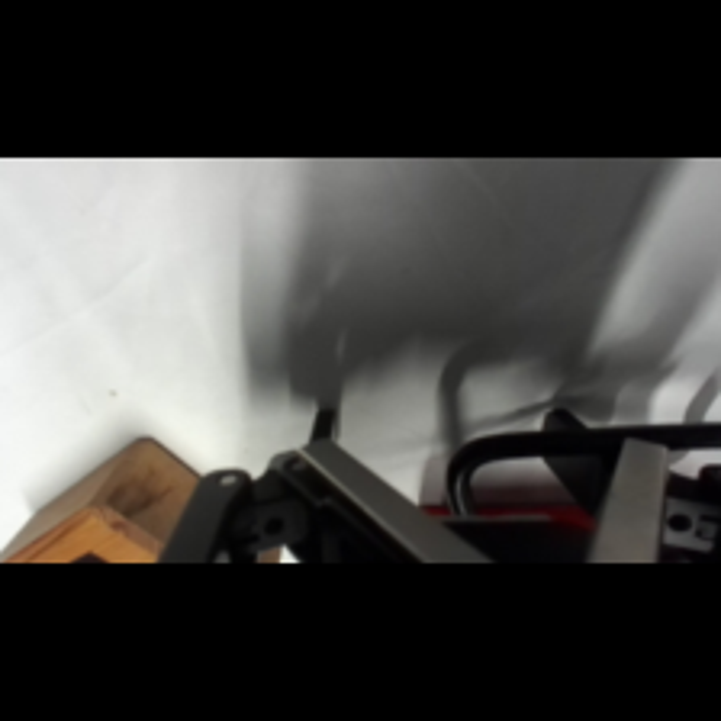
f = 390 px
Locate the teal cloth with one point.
Not visible.
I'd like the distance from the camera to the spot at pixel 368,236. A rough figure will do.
12 centimeters.
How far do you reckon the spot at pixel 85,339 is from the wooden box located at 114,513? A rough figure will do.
6 centimeters.
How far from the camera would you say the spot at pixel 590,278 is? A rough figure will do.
13 centimeters.
